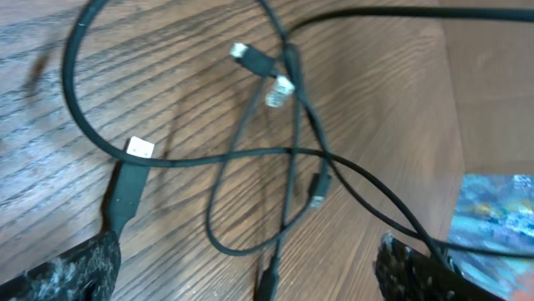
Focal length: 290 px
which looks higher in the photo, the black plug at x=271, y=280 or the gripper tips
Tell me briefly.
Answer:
The gripper tips are higher in the photo.
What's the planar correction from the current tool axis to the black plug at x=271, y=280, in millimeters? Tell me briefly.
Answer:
You'd move 15mm right and 104mm down.
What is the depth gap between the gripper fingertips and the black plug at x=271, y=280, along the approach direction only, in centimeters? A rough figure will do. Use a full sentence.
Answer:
The fingertips would draw even with the black plug at x=271, y=280 after a forward move of 7cm.
